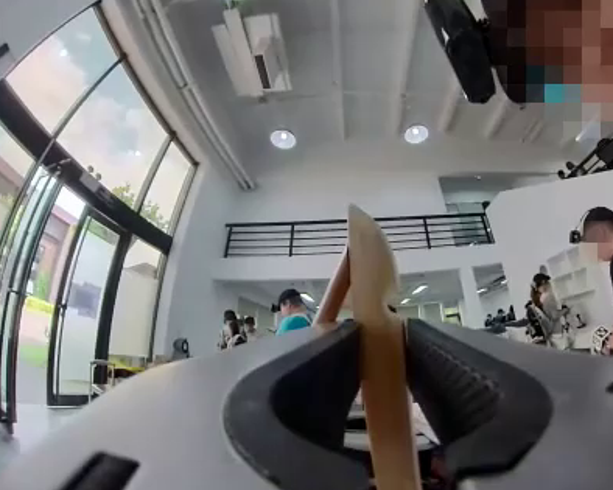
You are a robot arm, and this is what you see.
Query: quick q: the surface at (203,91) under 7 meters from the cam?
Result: yes
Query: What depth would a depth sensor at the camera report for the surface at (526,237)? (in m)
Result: ~2.94 meters
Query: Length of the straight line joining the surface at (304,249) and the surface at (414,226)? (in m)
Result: ~2.50 meters
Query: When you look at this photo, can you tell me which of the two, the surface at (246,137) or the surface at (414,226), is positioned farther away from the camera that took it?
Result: the surface at (246,137)
